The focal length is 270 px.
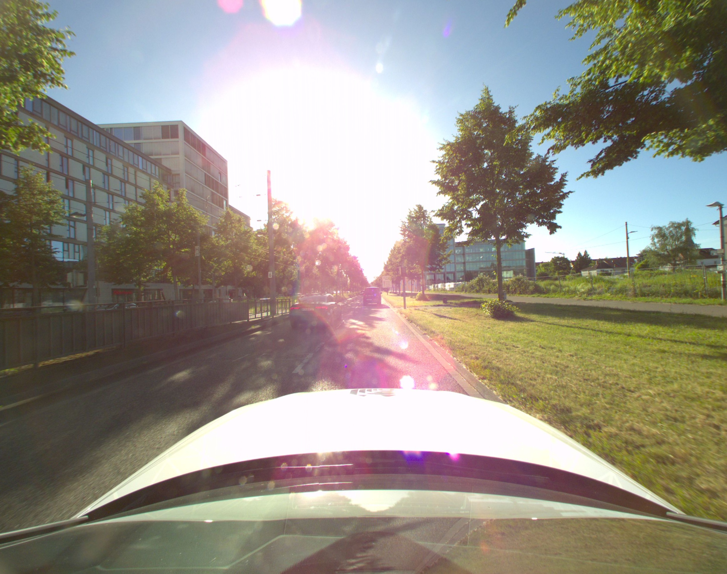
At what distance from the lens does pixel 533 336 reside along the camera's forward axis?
8.24 metres

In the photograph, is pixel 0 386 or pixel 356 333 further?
pixel 356 333

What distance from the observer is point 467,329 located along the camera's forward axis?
9.37 metres

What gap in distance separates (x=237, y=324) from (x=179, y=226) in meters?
18.1

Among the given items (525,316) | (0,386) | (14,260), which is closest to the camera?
(0,386)

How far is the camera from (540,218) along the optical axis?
37.5 feet

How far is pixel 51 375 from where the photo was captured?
14.1 ft

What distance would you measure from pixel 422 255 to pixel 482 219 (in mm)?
16383

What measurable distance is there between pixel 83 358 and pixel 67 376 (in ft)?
1.71

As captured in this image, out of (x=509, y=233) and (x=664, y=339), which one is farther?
(x=509, y=233)

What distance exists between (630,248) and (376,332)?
4413cm

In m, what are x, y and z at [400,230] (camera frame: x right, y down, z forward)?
(3.95, -6.73, 33.94)

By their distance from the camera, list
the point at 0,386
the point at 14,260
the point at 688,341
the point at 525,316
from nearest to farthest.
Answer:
the point at 0,386 → the point at 688,341 → the point at 525,316 → the point at 14,260

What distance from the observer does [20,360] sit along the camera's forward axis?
404 cm

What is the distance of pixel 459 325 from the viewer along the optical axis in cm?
1052

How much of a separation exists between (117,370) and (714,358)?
11.3 metres

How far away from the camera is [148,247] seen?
66.2 feet

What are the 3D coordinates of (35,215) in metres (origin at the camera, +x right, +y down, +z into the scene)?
(-28.30, -5.82, 23.10)

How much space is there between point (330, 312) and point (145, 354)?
5.70 m

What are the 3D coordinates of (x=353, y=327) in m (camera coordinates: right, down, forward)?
(-0.64, 1.76, 11.48)

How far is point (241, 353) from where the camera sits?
22.7 ft

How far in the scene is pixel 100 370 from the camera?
4991 mm

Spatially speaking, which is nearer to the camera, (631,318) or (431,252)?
(631,318)
